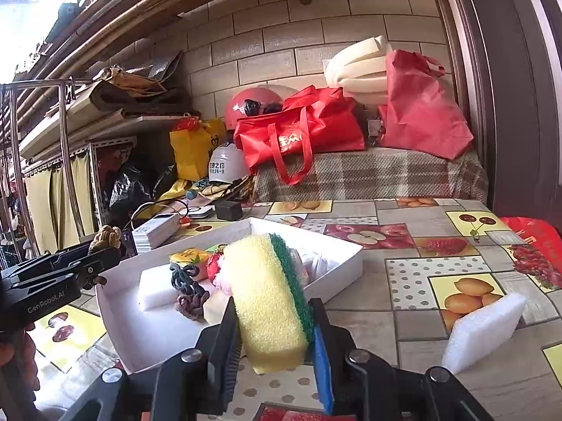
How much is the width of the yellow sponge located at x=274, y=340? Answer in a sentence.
For the yellow sponge located at x=274, y=340, the width is 2.7 cm.

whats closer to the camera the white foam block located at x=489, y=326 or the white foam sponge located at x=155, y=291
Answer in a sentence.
Checking the white foam block located at x=489, y=326 against the white foam sponge located at x=155, y=291, the one with less depth is the white foam block.

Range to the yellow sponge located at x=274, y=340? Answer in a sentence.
In camera coordinates, the yellow sponge located at x=274, y=340 has a depth of 9.5 cm.

